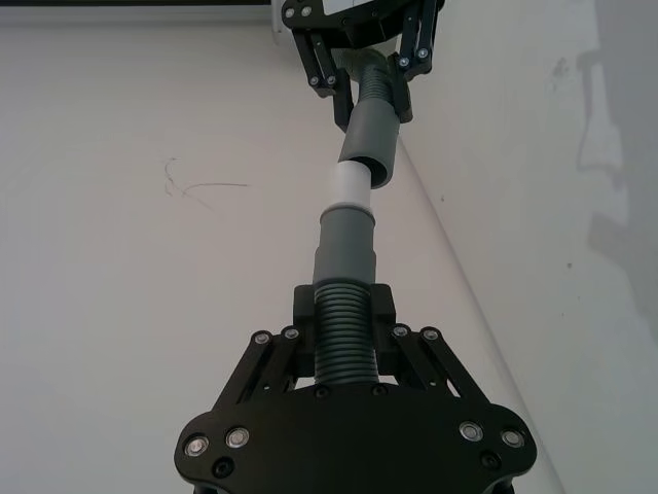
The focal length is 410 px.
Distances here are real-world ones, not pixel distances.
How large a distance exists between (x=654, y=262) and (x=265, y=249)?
1.438 feet

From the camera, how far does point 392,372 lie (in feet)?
0.517

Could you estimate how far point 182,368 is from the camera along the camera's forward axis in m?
0.477

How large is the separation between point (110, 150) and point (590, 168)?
66.0cm

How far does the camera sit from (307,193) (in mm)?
647

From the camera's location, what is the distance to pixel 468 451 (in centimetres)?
10.6

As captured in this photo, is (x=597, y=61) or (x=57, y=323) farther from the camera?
(x=57, y=323)

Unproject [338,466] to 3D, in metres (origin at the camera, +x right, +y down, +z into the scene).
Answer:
(0.003, 0.057, 0.105)

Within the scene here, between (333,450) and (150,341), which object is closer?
(333,450)

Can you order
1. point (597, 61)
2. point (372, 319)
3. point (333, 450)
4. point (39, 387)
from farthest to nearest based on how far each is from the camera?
point (39, 387) > point (597, 61) > point (372, 319) > point (333, 450)

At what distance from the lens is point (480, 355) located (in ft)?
1.639

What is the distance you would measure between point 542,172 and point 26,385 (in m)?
0.594

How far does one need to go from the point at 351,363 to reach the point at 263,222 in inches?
18.47

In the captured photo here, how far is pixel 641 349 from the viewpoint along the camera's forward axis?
0.290 m

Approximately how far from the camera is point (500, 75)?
463mm

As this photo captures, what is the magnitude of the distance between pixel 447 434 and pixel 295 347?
0.211 feet

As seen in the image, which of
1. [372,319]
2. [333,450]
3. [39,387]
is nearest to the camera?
[333,450]

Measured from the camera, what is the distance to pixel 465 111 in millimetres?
541

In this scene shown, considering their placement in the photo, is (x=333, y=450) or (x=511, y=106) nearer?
(x=333, y=450)

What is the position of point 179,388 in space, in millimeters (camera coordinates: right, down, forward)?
(-172, 161, 465)

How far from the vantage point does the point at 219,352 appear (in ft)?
1.619

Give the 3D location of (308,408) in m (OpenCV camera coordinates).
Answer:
(-0.006, 0.048, 0.121)

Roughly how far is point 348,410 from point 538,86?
40.1 cm
